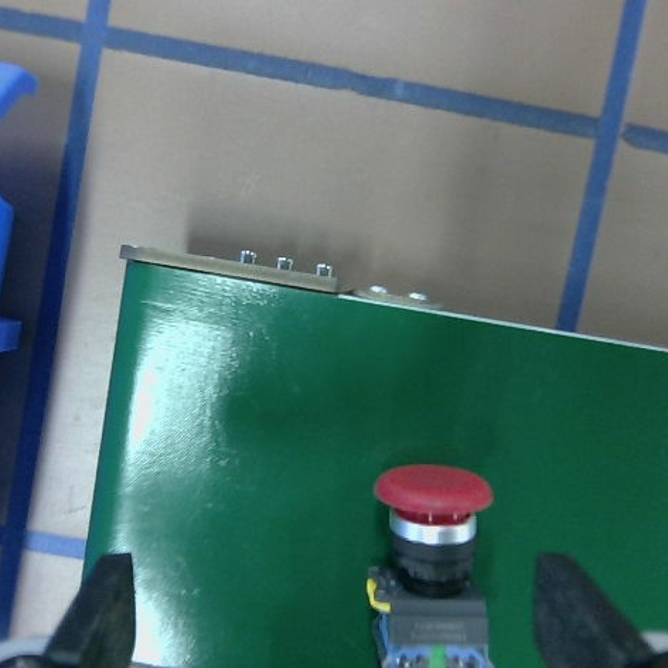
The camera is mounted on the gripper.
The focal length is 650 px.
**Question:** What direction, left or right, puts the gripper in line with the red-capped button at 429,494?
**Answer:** That's right.

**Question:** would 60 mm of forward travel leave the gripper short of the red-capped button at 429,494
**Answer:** Yes.

